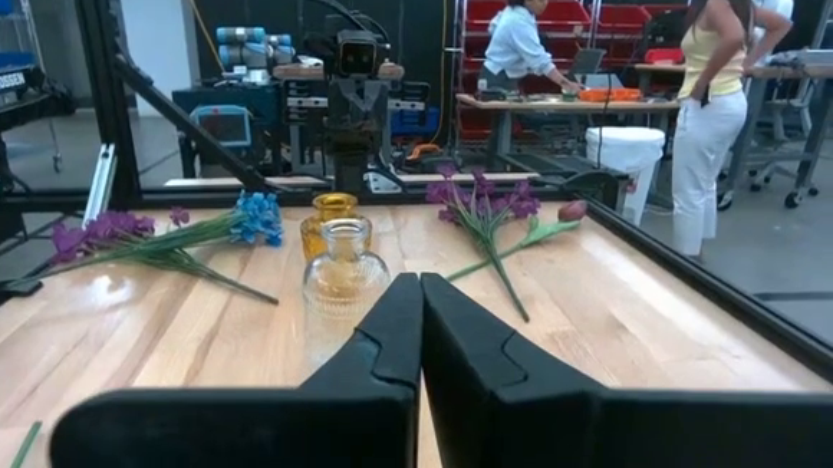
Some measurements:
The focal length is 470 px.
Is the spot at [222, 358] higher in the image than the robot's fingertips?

No.

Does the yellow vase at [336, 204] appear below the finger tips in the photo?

No.

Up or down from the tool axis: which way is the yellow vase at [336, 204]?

Down.

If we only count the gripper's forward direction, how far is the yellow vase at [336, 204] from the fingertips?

33.2cm.

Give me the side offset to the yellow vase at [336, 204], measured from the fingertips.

Left 5.0cm.

